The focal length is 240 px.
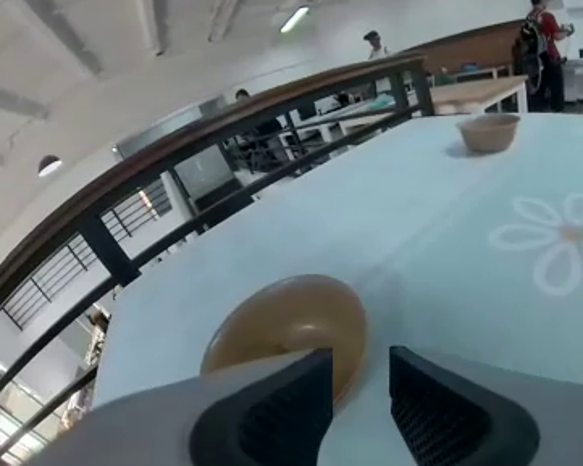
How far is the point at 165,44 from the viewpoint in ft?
13.737

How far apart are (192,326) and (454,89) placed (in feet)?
5.848

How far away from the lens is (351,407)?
136mm

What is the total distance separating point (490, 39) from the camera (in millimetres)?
2408

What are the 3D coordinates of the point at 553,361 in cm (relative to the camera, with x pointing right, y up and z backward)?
(14.8, -8.1, -8.1)

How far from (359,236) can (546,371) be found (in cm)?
23.1

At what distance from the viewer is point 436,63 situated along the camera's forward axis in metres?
3.450

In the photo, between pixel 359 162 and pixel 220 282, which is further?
pixel 359 162

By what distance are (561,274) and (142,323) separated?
1.678 ft

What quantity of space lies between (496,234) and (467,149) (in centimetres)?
27.0

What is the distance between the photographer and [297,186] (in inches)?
22.22

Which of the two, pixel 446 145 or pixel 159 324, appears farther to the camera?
pixel 446 145

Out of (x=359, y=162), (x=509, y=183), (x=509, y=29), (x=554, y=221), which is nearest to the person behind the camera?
(x=554, y=221)

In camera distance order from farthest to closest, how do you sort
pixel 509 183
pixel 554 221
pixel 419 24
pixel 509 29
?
pixel 419 24, pixel 509 29, pixel 509 183, pixel 554 221

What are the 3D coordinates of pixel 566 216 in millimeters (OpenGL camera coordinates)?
(263, 16, -143)

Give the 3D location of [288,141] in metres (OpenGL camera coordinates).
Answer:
(-0.075, 1.230, -3.216)

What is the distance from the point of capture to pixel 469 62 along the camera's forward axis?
292.4cm

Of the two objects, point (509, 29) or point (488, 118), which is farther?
point (509, 29)

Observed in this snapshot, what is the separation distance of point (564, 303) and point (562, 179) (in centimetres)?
20.4

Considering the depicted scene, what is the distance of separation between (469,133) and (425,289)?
309 millimetres

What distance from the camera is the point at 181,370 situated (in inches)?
9.38

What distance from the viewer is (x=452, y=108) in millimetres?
915

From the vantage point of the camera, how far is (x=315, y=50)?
495.2 centimetres
